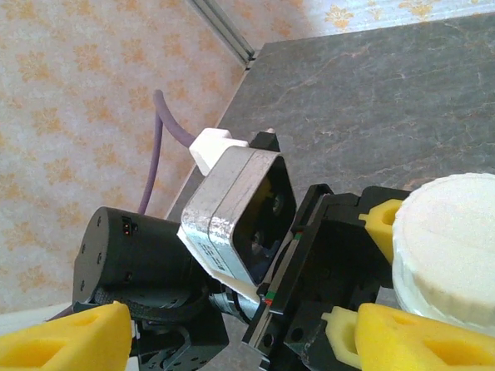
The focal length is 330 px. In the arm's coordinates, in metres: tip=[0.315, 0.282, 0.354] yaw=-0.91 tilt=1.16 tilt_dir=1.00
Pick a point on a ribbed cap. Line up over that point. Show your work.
Ribbed cap: at (459, 249)
Spot straight below the gripper: (317, 342)
Gap right in the image ~ 0.056 m
Gap up in the image ~ 0.016 m
Image right, in the arm's axes = (cos(yaw), sin(yaw)) = (cos(-0.91), sin(-0.91)) = (0.614, -0.790)
Image up, in the arm's axes = (-sin(yaw), cos(yaw)) = (0.790, 0.614)
Move = gap right * image right + gap up * image up = 0.056 * (0.614, -0.790) + 0.016 * (0.790, 0.614) = (0.047, -0.034) m
Target = tip + move = (0.315, 0.282) + (0.047, -0.034) = (0.362, 0.248) m
Distance to move = sqrt(0.047**2 + (-0.034)**2) = 0.058 m
Already lined up (within 0.02 m)? 0.058 >= 0.02, so no
